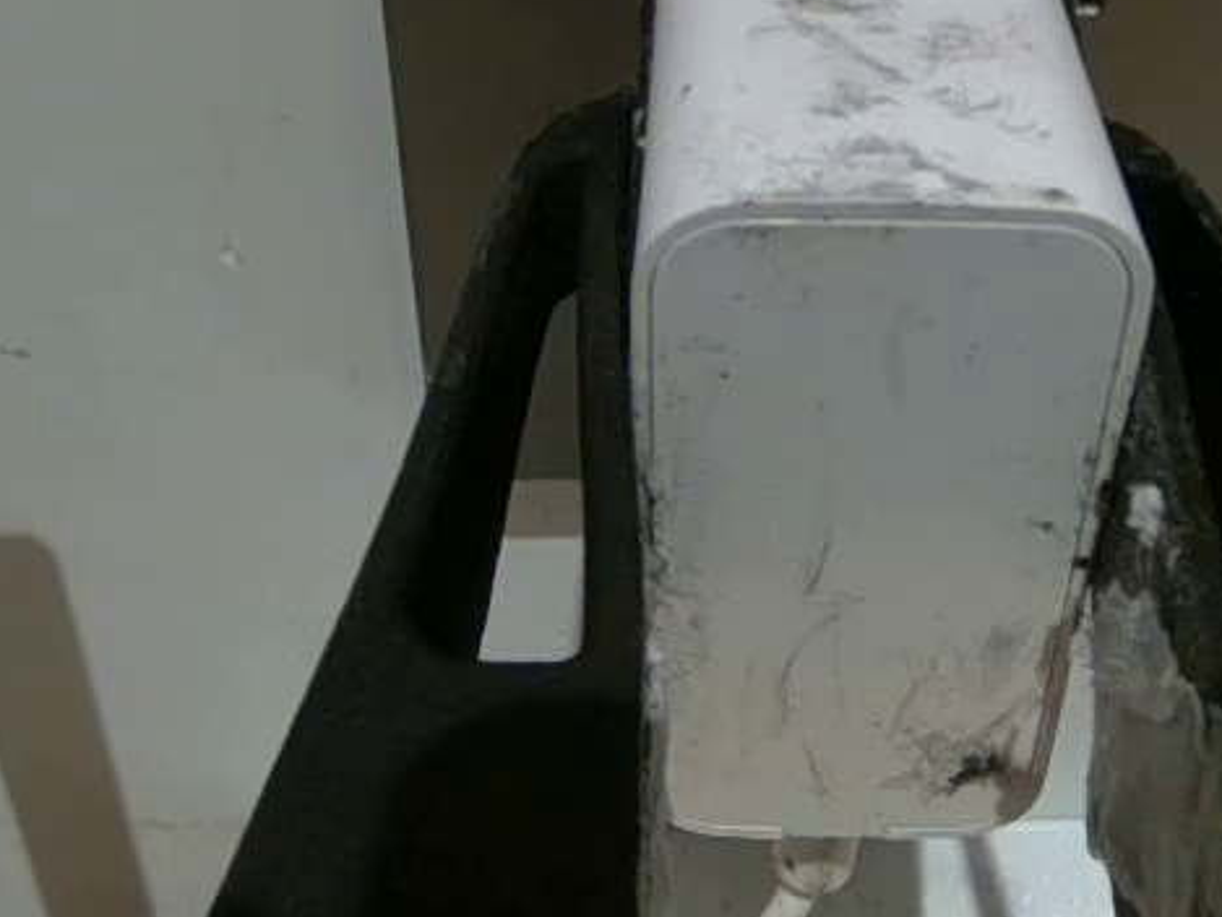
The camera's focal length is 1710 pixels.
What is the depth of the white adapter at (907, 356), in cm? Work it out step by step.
Physical size: about 3.0 cm
Edge pixels: (631, 356), (1142, 356)
Size in pixels = 1142 - 631 = 511 px
Depth = focal length * physical size / size in pixels = 1710 * 3.0 / 511 = 10.0 cm
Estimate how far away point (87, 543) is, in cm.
18.9
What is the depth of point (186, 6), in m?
0.154
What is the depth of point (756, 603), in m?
0.111
